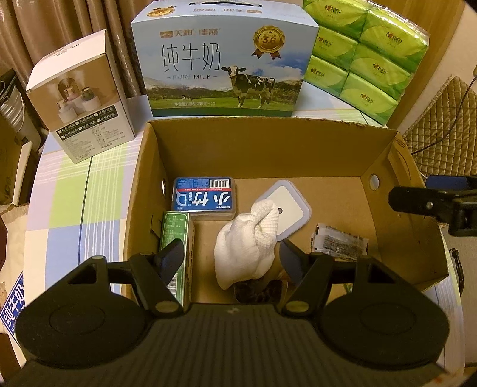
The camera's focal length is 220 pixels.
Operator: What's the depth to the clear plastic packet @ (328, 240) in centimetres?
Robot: Relative to the camera, the clear plastic packet @ (328, 240) sits at a depth of 28 centimeters.
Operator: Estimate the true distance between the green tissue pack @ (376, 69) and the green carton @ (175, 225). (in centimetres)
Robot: The 3D distance between the green tissue pack @ (376, 69) and the green carton @ (175, 225) comes to 47 centimeters.
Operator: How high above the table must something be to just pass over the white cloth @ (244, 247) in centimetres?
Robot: Measured up from the table, the highest point of the white cloth @ (244, 247) is at 7 centimeters.
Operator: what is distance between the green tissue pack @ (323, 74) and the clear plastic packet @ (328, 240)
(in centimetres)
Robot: The distance from the green tissue pack @ (323, 74) to the clear plastic packet @ (328, 240) is 38 centimeters.
